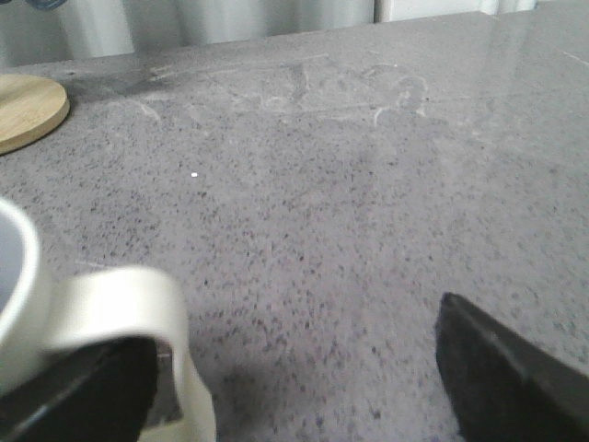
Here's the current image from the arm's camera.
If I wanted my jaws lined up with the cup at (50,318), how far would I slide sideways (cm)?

5.2 left

